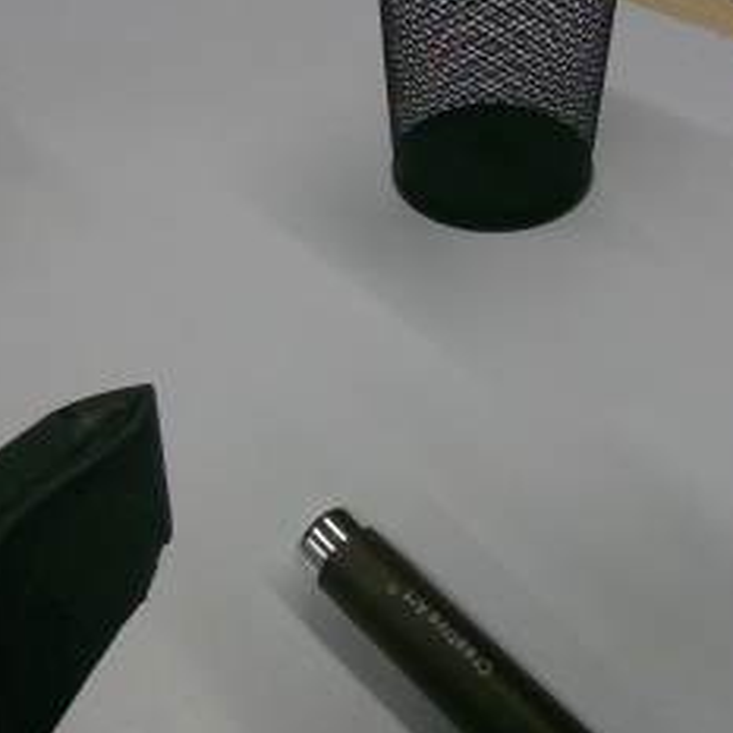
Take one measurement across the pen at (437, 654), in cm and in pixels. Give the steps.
True size ≈ 1.8 cm
Edge pixels: (412, 682), (470, 620)
Apparent size = √((470 - 412)² + (682 - 620)²) = 85 px
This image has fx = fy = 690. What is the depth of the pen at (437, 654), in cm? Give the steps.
Distance from the camera = focal length · true size / apparent size = 690 · 1.8 / 85 = 14.6 cm
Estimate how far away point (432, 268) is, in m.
0.251
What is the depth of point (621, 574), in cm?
17.5
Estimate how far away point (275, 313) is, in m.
0.240
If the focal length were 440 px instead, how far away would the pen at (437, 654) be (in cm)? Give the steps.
Distance from the camera = focal length · true size / apparent size = 440 · 1.8 / 85 = 9.3 cm
